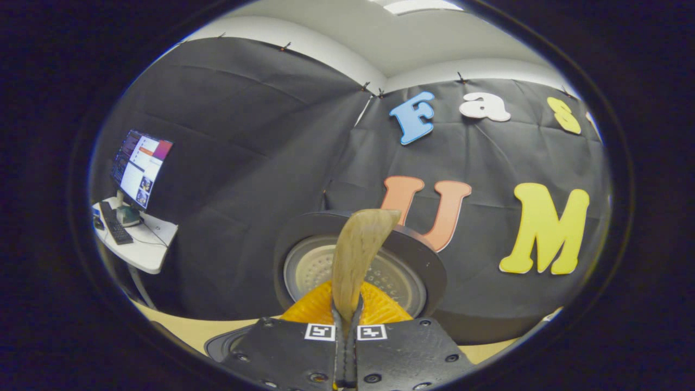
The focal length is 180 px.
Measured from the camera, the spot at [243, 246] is 0.695 m away.
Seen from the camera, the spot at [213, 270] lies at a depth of 0.626 m.
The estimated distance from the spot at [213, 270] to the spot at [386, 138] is 1.139 m.
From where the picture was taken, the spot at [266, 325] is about 0.064 m away.
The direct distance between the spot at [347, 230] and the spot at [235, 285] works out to 0.883 m.
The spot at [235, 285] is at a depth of 0.675 m.
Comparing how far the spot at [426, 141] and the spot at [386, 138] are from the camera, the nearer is the spot at [426, 141].
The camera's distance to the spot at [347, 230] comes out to 0.092 m.
